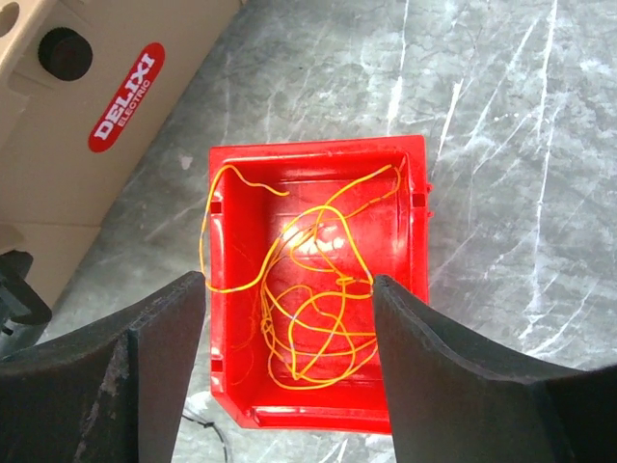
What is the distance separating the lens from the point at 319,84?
0.309 metres

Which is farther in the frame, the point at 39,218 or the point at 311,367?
the point at 311,367

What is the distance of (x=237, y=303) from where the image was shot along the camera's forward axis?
0.251m

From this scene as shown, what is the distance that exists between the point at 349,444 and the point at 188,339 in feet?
0.722

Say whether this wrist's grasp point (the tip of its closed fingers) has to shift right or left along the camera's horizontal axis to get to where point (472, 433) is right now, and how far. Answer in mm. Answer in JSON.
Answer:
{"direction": "right", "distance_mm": 32}

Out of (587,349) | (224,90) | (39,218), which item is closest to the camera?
(39,218)

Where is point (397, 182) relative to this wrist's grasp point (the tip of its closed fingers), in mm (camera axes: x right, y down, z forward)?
(62, -48, 107)

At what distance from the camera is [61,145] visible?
231 millimetres

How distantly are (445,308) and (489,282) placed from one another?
3.4 cm

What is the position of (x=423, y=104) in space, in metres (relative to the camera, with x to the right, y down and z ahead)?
(0.082, -0.090, 0.298)

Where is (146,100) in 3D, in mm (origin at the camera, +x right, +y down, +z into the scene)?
(-108, -87, 275)

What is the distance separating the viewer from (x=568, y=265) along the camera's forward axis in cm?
28.1

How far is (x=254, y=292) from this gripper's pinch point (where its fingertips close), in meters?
0.137

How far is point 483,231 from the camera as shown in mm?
290

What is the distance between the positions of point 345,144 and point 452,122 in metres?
0.110

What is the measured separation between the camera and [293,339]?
30.3 centimetres

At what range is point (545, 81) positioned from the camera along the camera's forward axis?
28.6 centimetres

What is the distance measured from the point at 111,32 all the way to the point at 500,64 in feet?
0.817

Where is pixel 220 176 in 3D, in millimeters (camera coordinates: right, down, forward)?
(-50, -31, 236)

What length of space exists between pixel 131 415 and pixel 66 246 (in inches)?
9.76

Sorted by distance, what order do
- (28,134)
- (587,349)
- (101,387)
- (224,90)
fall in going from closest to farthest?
(101,387) → (28,134) → (587,349) → (224,90)

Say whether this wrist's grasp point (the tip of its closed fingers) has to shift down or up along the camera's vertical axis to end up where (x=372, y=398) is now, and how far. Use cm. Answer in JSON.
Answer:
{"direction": "down", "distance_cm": 8.8}

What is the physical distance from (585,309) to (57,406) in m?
0.312

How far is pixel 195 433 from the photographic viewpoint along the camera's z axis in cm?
31.7

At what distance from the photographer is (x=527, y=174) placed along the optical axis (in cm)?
28.7

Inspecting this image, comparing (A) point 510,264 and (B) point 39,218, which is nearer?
(B) point 39,218

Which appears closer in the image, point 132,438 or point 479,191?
point 132,438
